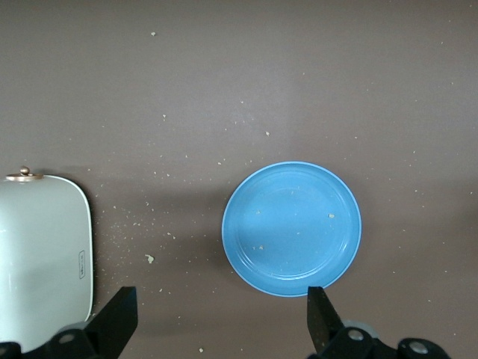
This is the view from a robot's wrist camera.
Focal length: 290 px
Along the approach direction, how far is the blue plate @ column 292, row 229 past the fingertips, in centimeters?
About 26.4 cm
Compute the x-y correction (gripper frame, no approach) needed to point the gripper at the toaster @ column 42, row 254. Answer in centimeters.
20.5 cm left / 2.8 cm down
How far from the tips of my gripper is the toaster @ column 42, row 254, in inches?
About 9.9 in
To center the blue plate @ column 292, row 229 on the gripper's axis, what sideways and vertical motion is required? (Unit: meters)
0.085 m right / 0.030 m down
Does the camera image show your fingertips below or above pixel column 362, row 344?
Above
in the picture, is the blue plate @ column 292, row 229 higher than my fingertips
Yes
